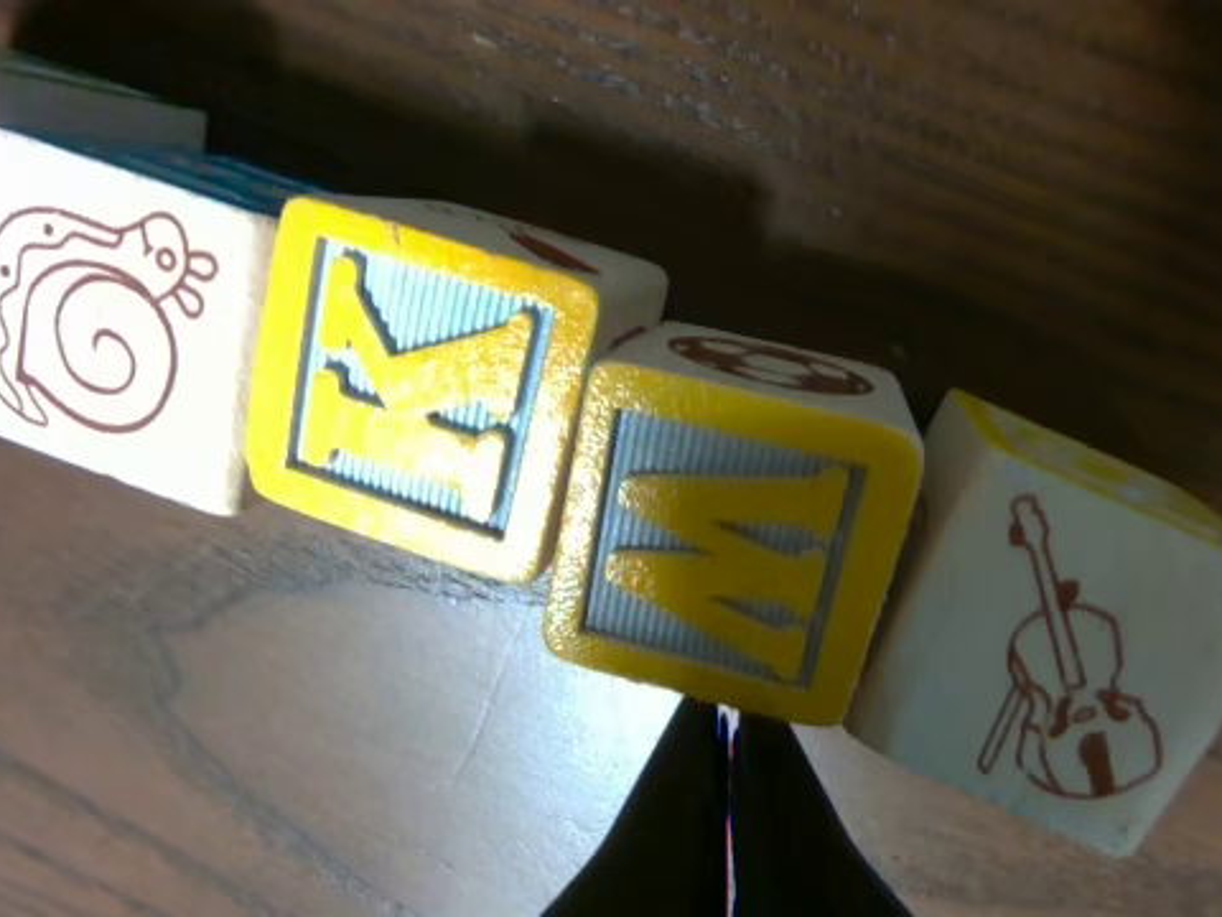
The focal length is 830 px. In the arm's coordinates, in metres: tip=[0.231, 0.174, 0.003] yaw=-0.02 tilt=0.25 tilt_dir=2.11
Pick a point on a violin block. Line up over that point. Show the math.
Violin block: pixel (1090, 635)
Spot straight below the gripper: (728, 689)
Offset right in the image: about 0.036 m
Offset up in the image: about 0.024 m
Image right, in the arm's axes = (cos(yaw), sin(yaw)) = (cos(-0.02), sin(-0.02)) = (1.000, -0.020)
Image up, in the arm's axes = (-sin(yaw), cos(yaw)) = (0.020, 1.000)
Move = offset right * image right + offset up * image up = 0.036 * (1.000, -0.020) + 0.024 * (0.020, 1.000) = (0.036, 0.023) m
New position = tip + move = (0.231, 0.174) + (0.036, 0.023) = (0.267, 0.197) m
Length of the move = sqrt(0.036^2 + 0.023^2) = 0.043 m
Lined up before the move (within 0.02 m)? 0.043 >= 0.02, so no
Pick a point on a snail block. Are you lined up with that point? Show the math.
Snail block: pixel (95, 322)
Spot straight below the gripper: (728, 689)
Offset right in the image: about -0.056 m
Offset up in the image: about 0.049 m
Image right, in the arm's axes = (cos(yaw), sin(yaw)) = (cos(-0.02), sin(-0.02)) = (1.000, -0.020)
Image up, in the arm's axes = (-sin(yaw), cos(yaw)) = (0.020, 1.000)
Move = offset right * image right + offset up * image up = -0.056 * (1.000, -0.020) + 0.049 * (0.020, 1.000) = (-0.055, 0.050) m
New position = tip + move = (0.231, 0.174) + (-0.055, 0.050) = (0.176, 0.224) m
Length of the move = sqrt((-0.055)^2 + 0.050^2) = 0.074 m
Lined up (within 0.02 m)? 0.074 >= 0.02, so no
